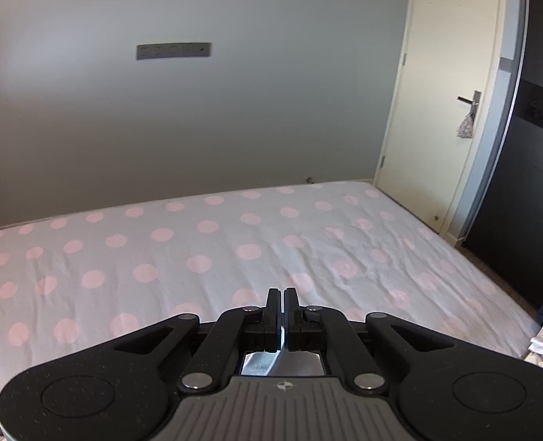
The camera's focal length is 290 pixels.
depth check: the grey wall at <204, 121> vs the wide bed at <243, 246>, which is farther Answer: Between the grey wall at <204, 121> and the wide bed at <243, 246>, the more distant from the lens is the grey wall.
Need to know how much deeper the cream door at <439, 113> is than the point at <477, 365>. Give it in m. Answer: In this image, the cream door at <439, 113> is behind the point at <477, 365> by roughly 1.66 m.
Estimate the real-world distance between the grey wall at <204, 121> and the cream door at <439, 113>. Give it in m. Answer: Measured in 3D, the distance from the grey wall at <204, 121> to the cream door at <439, 113> is 1.60 m.
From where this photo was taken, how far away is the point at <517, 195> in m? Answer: The scene depth at the point at <517, 195> is 1.32 m.
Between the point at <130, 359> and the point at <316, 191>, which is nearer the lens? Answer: Checking the point at <316, 191> against the point at <130, 359>, the one with less depth is the point at <130, 359>.
